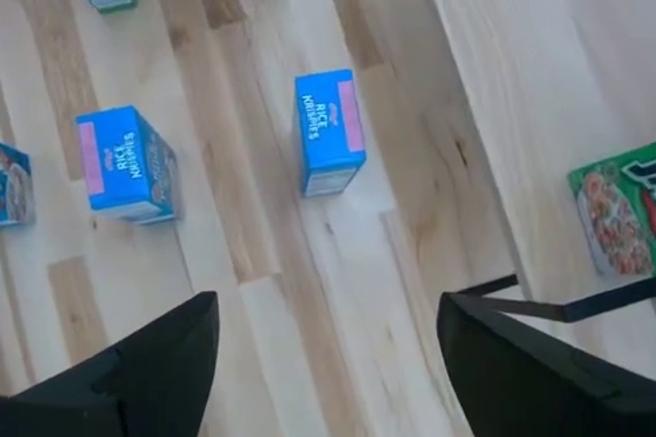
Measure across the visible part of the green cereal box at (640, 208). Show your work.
True size ≈ 7.3 cm
Edges: (640, 149), (640, 274)
Size in pixels = 274 − 149 = 125 px
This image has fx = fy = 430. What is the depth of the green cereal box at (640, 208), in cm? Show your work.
Depth = focal length × true size / size in pixels = 430 × 7.3 / 125 = 25.1 cm
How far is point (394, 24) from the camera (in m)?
0.45
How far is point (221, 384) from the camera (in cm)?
42.1
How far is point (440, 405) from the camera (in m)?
0.42
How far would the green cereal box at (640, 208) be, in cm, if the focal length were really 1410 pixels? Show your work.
Depth = focal length × true size / size in pixels = 1410 × 7.3 / 125 = 82.3 cm
